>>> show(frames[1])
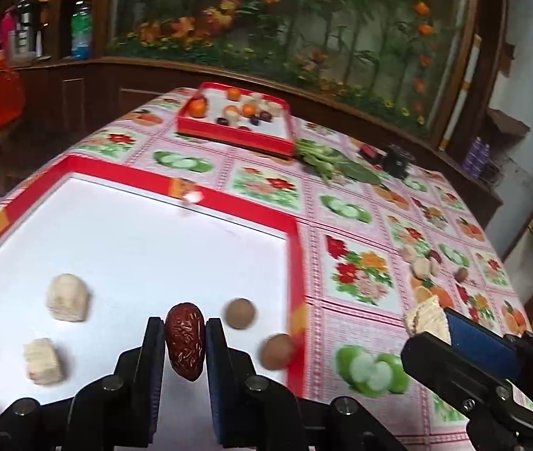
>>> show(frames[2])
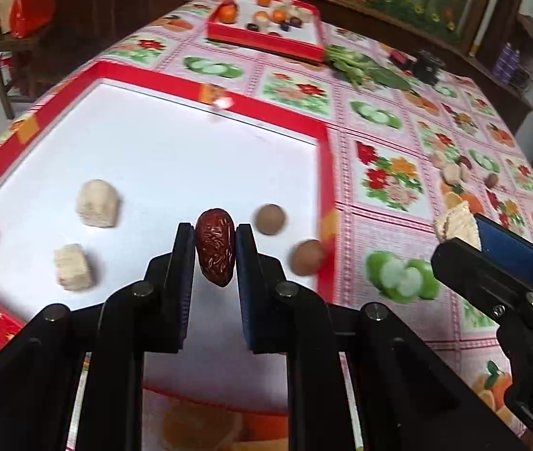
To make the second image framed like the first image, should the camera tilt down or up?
up

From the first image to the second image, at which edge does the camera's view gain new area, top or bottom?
bottom

